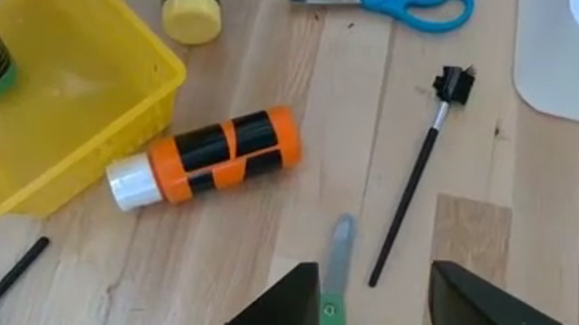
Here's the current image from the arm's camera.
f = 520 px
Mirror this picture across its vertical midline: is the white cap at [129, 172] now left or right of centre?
right
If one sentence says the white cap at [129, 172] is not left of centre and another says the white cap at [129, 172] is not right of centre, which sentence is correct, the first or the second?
the second
